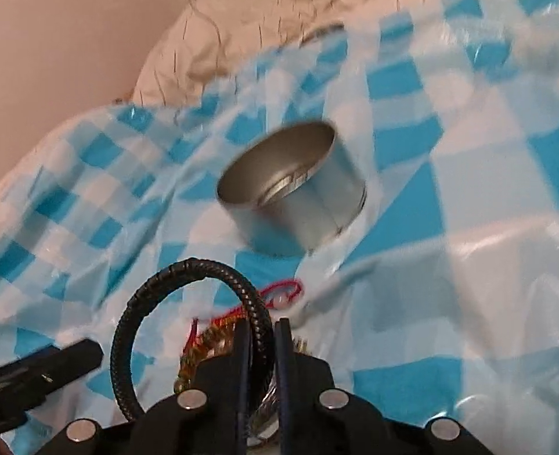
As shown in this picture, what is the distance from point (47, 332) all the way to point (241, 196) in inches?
11.55

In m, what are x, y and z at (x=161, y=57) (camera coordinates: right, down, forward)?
(-0.284, -0.420, 0.772)

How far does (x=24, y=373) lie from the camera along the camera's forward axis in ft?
0.41

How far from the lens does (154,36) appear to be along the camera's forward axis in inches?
41.32

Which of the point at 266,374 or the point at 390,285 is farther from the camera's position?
the point at 390,285

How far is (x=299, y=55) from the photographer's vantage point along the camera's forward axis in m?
0.51

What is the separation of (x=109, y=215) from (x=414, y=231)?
0.43 m

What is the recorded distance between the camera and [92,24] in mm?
879

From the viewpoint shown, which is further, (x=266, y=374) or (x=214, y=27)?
(x=214, y=27)

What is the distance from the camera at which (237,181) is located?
281 mm

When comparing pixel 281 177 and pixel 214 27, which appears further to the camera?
pixel 214 27

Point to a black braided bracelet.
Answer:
[145, 301]

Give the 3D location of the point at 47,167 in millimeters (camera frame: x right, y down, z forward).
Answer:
(-324, -88, 420)

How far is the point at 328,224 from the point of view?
22.9 cm

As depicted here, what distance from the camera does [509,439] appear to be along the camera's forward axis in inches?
3.58

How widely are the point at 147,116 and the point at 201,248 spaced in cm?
39.3

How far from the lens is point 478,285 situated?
13.3 cm

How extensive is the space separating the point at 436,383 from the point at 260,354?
0.249ft
